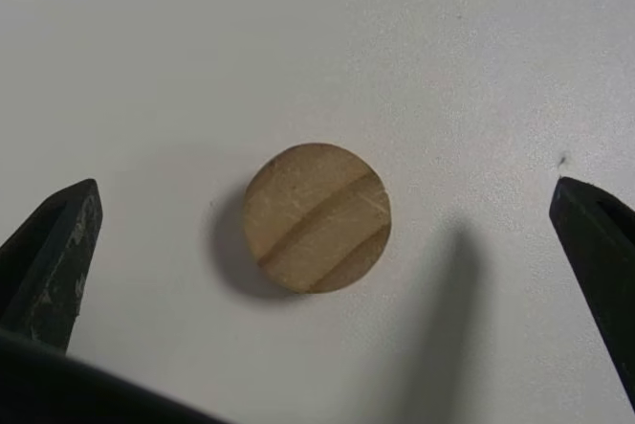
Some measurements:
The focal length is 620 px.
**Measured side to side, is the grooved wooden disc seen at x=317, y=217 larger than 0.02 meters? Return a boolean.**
True

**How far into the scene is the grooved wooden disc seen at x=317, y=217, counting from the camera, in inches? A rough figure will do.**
Around 5 inches.

